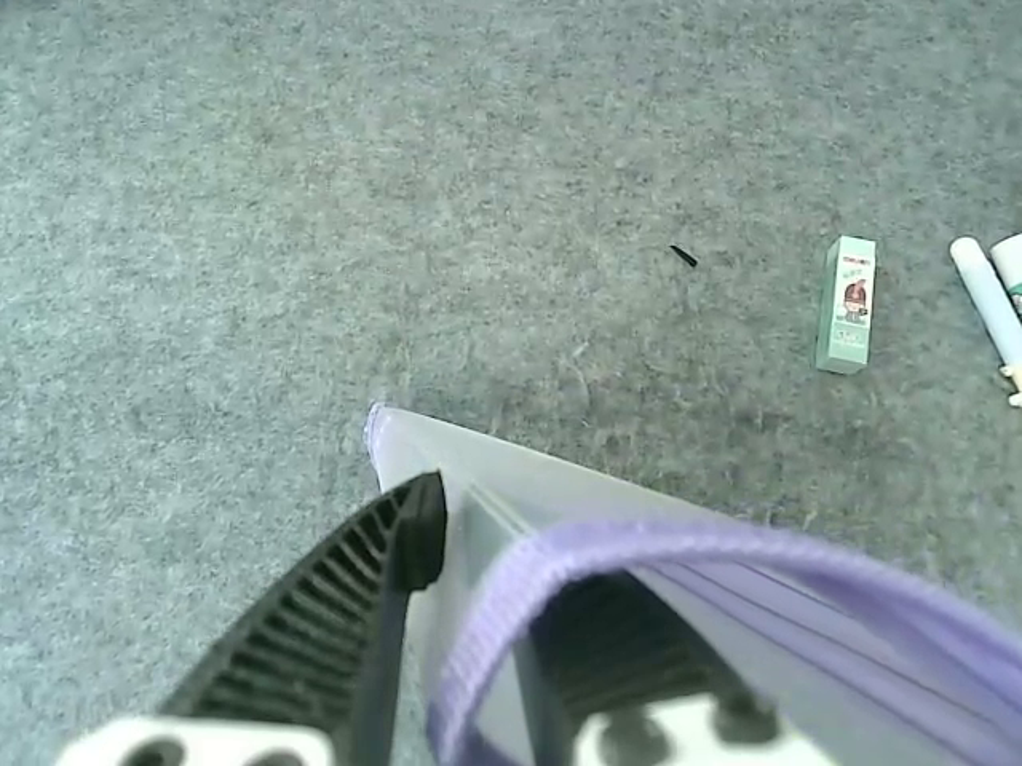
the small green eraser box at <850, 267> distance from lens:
291mm
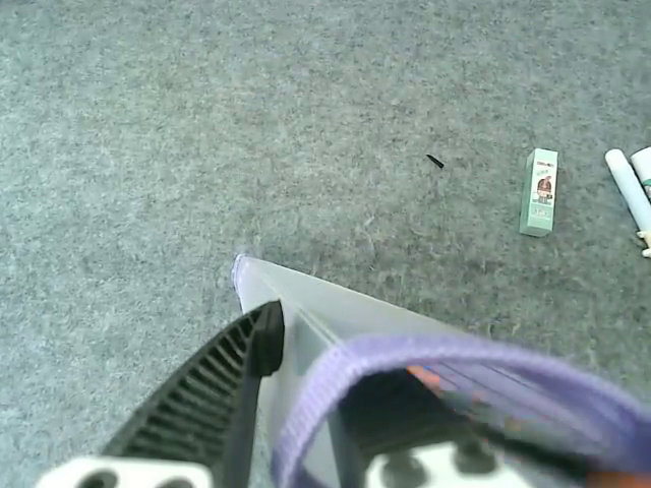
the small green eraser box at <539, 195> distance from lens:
281mm
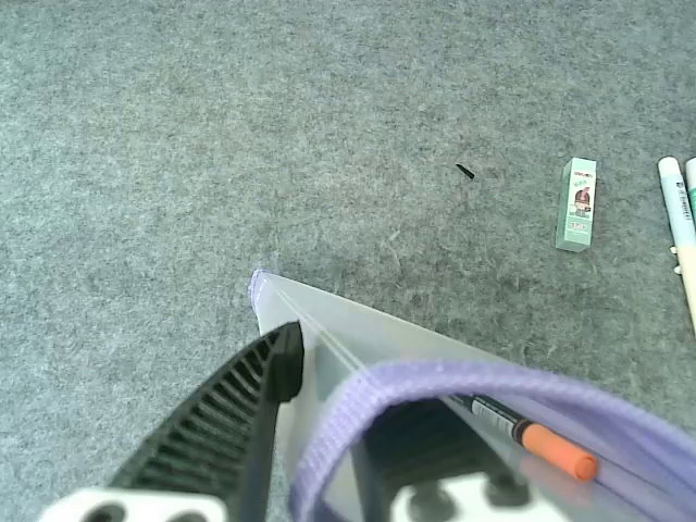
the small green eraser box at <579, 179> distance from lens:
280mm
